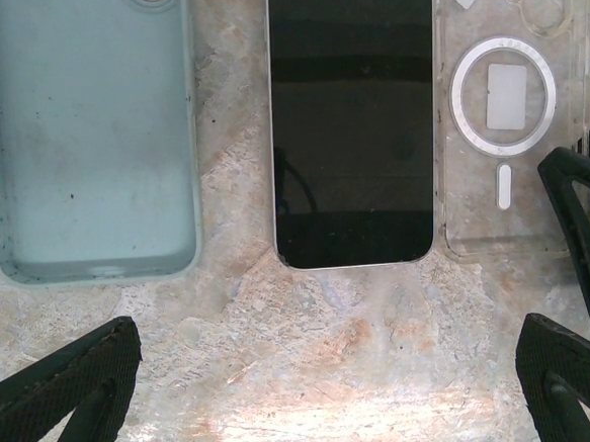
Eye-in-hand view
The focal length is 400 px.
How big is the sideways gap from the hand to the pale teal case at 99,199, and which way?
About 9.0 cm to the left.
How far laterally do the gripper fingers have to travel to be aligned with the phone at 349,19?
0.9 cm to the right, roughly.
If the hand keeps moving straight where it points, how far until the fingertips are level with the pale teal case at 99,199?
Looks like 6.9 cm.
How far is the phone at 349,19 beyond where the jaws currently end, along the gripper axis?
10.8 cm forward.
